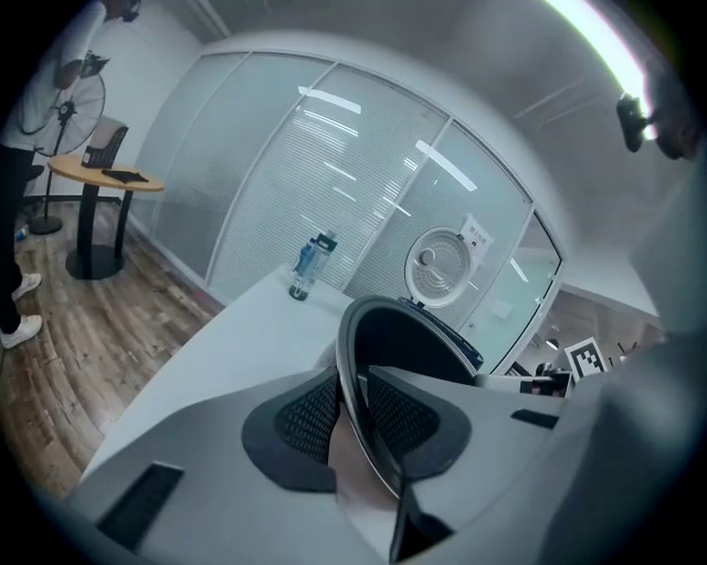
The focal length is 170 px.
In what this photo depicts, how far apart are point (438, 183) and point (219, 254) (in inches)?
73.32

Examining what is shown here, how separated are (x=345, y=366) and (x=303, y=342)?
1.097 ft

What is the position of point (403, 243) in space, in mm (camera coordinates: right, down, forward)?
(377, -304, 1186)

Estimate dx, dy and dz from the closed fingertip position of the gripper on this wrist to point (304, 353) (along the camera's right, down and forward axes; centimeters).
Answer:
(-12.2, 11.1, 26.0)

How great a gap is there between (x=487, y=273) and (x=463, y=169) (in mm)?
895

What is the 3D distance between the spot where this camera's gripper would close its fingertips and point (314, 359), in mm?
307

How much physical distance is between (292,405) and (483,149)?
1899 mm

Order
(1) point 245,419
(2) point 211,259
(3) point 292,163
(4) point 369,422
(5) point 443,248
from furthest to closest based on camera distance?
1. (2) point 211,259
2. (3) point 292,163
3. (5) point 443,248
4. (4) point 369,422
5. (1) point 245,419

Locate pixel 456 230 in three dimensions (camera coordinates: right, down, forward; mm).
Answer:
(815, -426, 1153)

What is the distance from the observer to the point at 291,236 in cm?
117.8

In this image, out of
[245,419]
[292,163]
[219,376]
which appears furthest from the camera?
[292,163]

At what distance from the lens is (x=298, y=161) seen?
41.00 inches

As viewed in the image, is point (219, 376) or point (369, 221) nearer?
point (219, 376)

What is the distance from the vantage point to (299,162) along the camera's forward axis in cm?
104.3

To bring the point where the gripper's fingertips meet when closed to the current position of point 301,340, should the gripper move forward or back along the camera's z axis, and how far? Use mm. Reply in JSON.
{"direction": "forward", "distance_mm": 295}

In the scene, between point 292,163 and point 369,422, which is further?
point 292,163

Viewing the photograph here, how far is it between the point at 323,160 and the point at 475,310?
175.8 cm

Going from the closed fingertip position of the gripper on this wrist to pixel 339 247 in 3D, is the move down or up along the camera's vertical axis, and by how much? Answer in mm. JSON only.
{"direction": "up", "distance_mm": 320}

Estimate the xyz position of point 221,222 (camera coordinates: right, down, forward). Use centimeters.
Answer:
(-109.0, -51.7, 113.6)

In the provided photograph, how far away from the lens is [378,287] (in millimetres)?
1266

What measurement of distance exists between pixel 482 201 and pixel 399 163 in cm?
75.1

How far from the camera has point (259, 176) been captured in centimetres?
106.1

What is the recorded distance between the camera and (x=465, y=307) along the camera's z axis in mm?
1311

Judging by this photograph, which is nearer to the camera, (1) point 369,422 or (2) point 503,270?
(1) point 369,422

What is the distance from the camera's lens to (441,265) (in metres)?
0.52

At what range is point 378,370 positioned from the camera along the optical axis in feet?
0.32

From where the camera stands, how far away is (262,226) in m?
1.16
